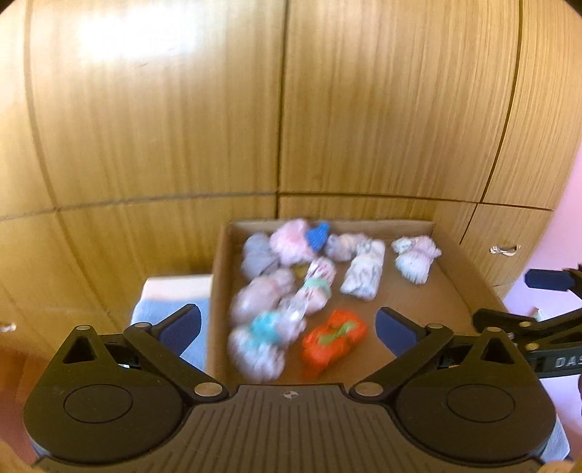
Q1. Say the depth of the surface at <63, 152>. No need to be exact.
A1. 22 cm

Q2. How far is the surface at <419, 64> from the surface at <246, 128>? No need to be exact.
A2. 21 cm

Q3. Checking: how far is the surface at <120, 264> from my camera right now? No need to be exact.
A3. 34 cm

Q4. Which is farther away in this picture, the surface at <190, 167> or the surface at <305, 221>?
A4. the surface at <305, 221>

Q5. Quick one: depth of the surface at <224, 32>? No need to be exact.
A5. 19 cm

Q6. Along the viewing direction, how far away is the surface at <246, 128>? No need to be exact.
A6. 26 cm

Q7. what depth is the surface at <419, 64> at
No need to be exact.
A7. 23 cm

